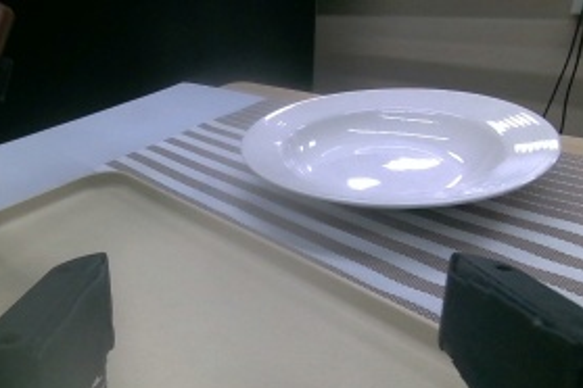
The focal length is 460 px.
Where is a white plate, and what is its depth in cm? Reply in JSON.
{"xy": [393, 149], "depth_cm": 36.3}
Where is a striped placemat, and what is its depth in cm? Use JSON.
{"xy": [581, 228], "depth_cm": 26.3}
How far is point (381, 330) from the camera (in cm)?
21.1
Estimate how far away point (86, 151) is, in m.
0.468
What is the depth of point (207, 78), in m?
1.076
